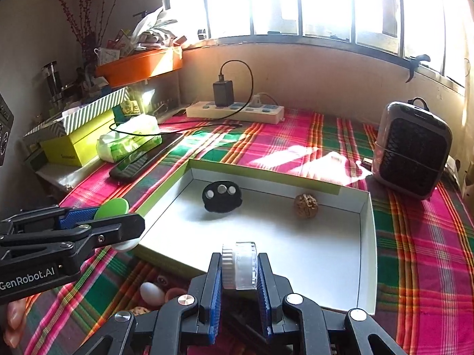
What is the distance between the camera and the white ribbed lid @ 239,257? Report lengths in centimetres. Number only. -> 10.4
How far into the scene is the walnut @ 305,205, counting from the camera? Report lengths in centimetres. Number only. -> 22.0
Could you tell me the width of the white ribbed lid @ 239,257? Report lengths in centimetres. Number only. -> 1.8
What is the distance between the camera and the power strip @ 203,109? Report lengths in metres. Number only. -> 0.500
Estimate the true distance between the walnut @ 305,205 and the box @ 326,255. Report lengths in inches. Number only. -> 2.3
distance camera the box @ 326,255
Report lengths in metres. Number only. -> 0.195
